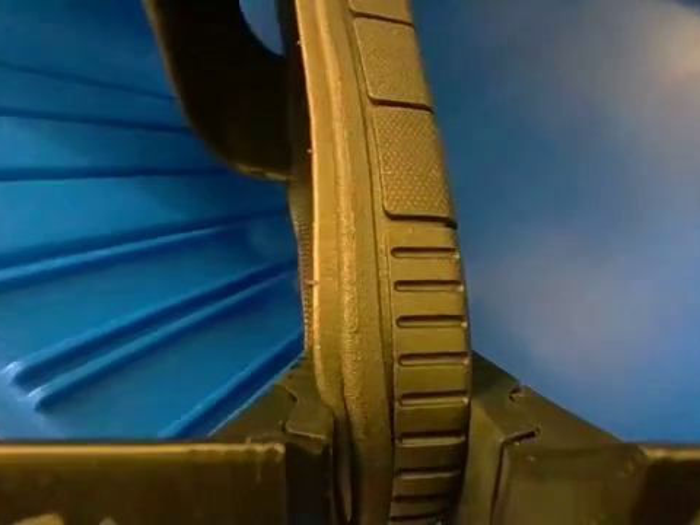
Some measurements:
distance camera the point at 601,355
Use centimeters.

approx. 23.8 centimeters

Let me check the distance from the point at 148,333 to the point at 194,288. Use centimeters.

approx. 2.9 centimeters

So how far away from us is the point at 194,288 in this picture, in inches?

approx. 6.2 inches

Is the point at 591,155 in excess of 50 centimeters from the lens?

no

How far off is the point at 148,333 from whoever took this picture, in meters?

approx. 0.132 meters

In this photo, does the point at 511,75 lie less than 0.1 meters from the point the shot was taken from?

no

